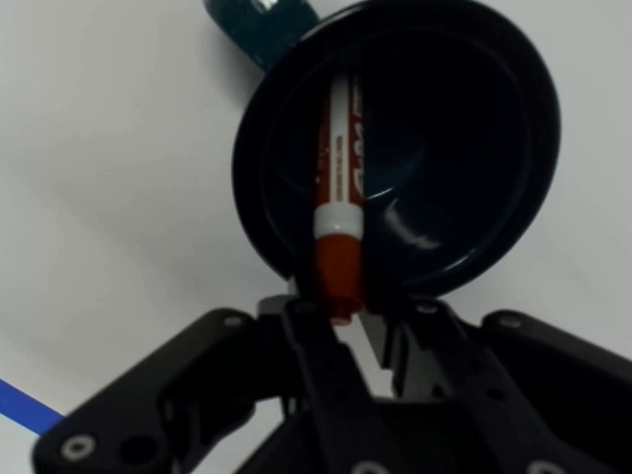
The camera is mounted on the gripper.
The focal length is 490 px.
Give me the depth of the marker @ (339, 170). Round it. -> around 17 cm
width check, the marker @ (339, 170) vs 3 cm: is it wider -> nope
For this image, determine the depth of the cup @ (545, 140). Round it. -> around 16 cm
